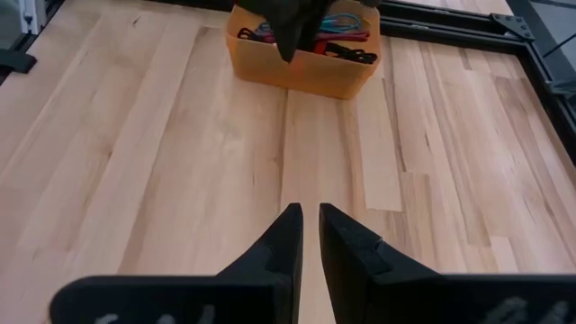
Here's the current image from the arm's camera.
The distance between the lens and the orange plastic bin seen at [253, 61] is 13.8 inches.
